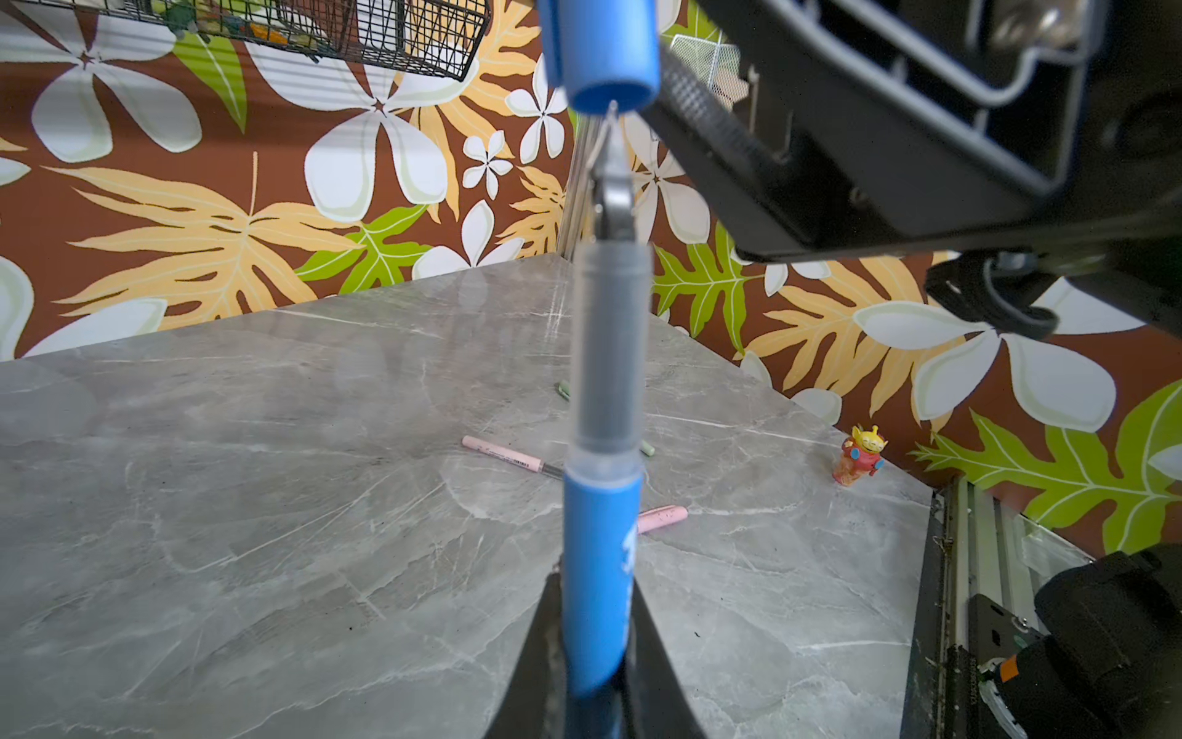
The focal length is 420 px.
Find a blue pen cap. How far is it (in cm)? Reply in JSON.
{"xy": [604, 51], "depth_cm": 5.2}
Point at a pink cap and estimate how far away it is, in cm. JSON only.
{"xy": [662, 518], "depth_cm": 38.8}
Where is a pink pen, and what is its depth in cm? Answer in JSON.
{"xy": [511, 456], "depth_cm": 40.8}
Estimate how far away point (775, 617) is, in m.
0.349
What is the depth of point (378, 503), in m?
0.345
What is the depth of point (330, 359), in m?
0.463
